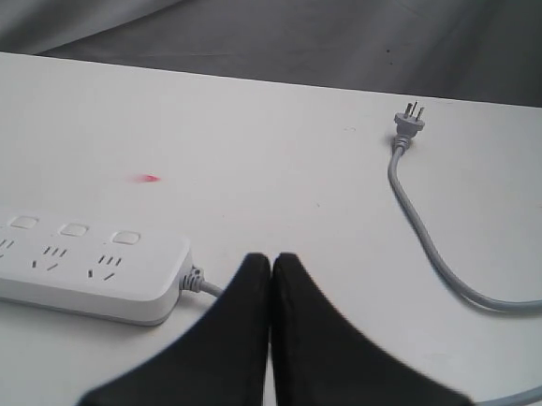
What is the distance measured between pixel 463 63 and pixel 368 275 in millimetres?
966

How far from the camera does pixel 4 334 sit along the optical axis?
0.307 m

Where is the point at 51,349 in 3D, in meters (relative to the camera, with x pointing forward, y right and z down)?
(0.300, -0.140, 0.093)

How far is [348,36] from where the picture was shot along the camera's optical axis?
1.142m

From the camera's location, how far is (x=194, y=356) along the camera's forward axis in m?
0.070

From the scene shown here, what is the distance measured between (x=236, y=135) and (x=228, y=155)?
49mm

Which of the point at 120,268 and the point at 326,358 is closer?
the point at 326,358

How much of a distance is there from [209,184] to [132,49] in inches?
35.47

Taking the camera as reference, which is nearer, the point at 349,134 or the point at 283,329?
the point at 283,329

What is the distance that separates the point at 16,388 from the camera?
0.278 metres

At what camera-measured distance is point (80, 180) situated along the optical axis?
45.3 centimetres

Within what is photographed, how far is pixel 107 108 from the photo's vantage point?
0.583 m

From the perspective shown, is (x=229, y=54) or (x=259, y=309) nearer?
(x=259, y=309)

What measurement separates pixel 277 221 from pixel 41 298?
0.196m

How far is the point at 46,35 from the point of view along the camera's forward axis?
1.204 m

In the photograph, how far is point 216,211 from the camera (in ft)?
1.386

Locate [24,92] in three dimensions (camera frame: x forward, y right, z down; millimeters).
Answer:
(611, -329, -148)

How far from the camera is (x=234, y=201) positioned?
0.437 m

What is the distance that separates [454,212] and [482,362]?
0.535ft

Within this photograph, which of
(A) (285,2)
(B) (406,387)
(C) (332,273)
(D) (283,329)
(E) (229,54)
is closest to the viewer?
(B) (406,387)

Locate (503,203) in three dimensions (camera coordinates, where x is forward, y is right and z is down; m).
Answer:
(0.454, 0.225, 0.000)

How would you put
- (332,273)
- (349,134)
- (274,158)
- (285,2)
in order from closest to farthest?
(332,273)
(274,158)
(349,134)
(285,2)

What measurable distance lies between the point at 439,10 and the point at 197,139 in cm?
82.7
